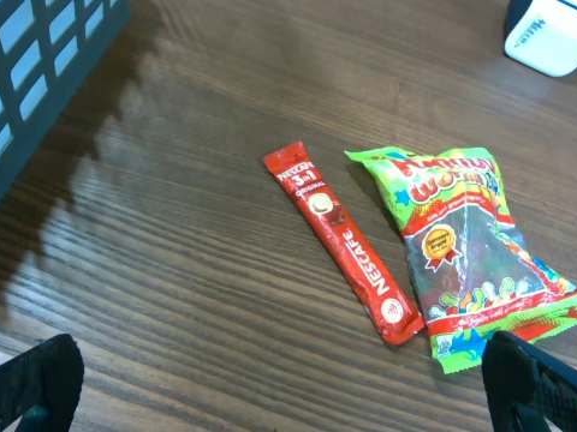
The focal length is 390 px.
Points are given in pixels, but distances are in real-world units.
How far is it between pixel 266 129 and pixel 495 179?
0.592 feet

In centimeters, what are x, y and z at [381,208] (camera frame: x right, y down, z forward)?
(7.1, -0.6, 30.0)

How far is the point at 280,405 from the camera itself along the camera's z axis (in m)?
0.216

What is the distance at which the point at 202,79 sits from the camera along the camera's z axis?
31.5 cm

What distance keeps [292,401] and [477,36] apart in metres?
0.458

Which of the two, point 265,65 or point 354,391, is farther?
point 265,65

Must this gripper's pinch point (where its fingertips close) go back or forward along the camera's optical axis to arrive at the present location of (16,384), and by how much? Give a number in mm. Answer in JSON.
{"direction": "back", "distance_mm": 25}

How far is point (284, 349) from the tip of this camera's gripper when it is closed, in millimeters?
143

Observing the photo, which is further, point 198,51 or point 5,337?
point 198,51

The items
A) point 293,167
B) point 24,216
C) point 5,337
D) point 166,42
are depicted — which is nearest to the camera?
point 5,337

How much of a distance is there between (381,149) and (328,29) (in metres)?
0.162

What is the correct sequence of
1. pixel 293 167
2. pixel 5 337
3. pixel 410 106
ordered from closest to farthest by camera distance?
pixel 5 337, pixel 293 167, pixel 410 106

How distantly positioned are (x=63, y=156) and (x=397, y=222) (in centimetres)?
23.2

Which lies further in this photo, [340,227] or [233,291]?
[340,227]

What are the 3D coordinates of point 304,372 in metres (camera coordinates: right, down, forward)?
(0.009, 0.092, 0.228)

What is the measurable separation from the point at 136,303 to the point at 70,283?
0.125ft

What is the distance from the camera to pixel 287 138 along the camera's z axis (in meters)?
0.309

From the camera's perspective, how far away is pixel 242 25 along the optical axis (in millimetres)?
361

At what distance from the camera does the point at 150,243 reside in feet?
0.787

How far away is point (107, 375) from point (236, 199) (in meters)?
0.131

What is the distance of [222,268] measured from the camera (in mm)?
245

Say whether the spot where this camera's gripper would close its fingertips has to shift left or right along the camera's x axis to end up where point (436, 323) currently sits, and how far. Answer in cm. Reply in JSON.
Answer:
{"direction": "right", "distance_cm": 9.7}

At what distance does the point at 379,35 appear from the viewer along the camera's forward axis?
411 mm

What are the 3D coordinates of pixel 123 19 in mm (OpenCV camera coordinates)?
(-130, -154, 302)

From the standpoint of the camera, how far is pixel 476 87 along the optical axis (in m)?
0.412

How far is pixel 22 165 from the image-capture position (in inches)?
8.93

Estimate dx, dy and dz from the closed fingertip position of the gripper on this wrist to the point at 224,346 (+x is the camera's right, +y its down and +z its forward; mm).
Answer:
(-35, 41, 128)
